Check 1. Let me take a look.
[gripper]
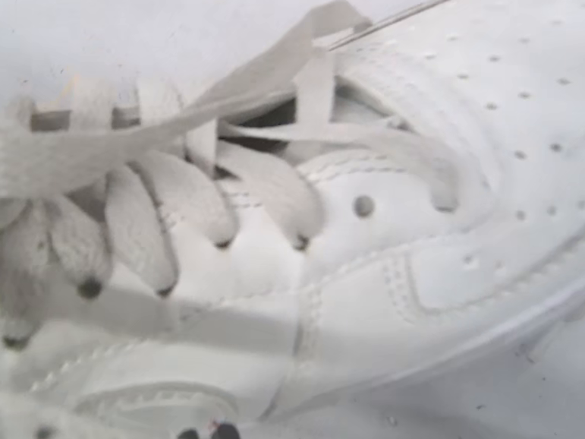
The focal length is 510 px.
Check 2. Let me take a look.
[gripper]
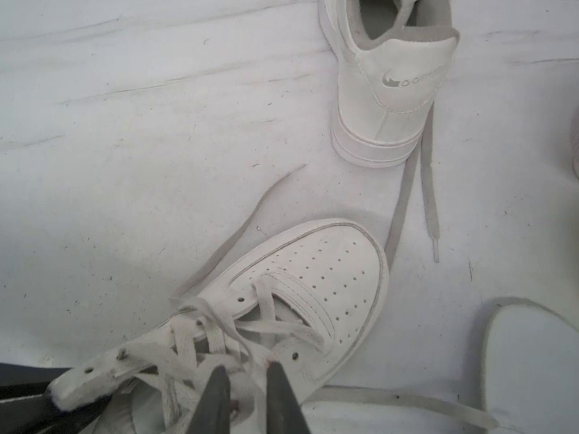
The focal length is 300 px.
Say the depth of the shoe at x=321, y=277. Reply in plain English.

The estimated depth of the shoe at x=321, y=277 from the camera is 19.9 centimeters.

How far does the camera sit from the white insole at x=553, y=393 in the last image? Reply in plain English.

The estimated depth of the white insole at x=553, y=393 in the last image from the camera is 22.9 centimeters.

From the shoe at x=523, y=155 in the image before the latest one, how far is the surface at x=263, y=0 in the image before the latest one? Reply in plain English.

From the shoe at x=523, y=155 in the image before the latest one to the surface at x=263, y=0 in the image before the latest one it is 18.0 centimeters.

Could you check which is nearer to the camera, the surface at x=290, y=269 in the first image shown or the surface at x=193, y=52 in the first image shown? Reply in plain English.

Of the two, the surface at x=290, y=269 in the first image shown and the surface at x=193, y=52 in the first image shown, the one nearest the camera is the surface at x=290, y=269 in the first image shown.

